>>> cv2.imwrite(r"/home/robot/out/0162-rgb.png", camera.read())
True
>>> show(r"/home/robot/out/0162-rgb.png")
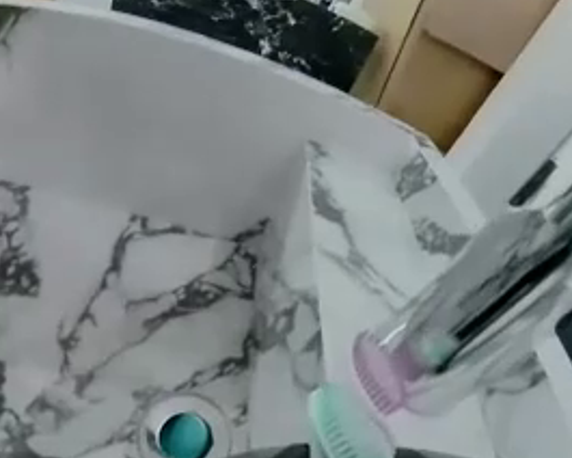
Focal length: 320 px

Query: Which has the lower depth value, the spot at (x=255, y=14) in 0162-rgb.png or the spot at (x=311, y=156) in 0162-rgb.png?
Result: The spot at (x=311, y=156) in 0162-rgb.png
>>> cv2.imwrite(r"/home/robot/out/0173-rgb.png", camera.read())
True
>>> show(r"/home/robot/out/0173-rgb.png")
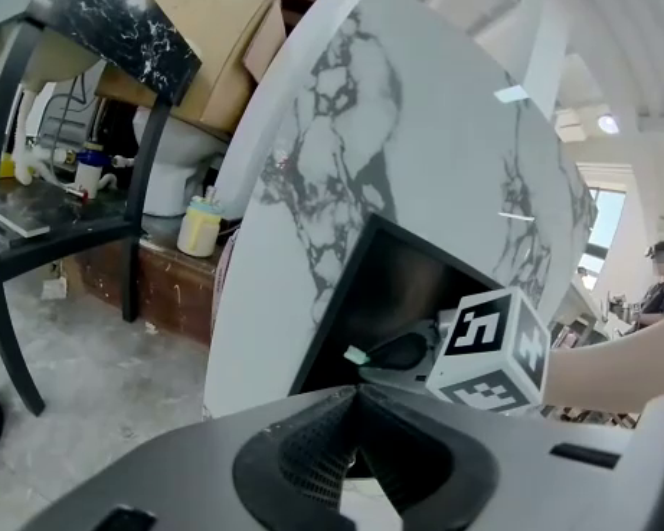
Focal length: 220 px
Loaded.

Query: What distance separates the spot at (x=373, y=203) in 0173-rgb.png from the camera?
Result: 172 millimeters
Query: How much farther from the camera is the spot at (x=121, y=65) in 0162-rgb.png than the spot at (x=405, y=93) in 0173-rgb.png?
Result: 84 millimeters
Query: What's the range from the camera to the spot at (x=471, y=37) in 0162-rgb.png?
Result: 483 millimeters
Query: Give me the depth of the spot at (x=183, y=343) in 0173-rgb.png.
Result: 644 millimeters
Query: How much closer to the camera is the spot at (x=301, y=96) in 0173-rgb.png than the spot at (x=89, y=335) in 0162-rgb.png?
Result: 69 millimeters
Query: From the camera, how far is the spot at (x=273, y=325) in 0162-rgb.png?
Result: 201 millimeters
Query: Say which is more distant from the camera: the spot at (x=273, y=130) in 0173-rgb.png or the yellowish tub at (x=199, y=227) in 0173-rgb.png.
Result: The spot at (x=273, y=130) in 0173-rgb.png
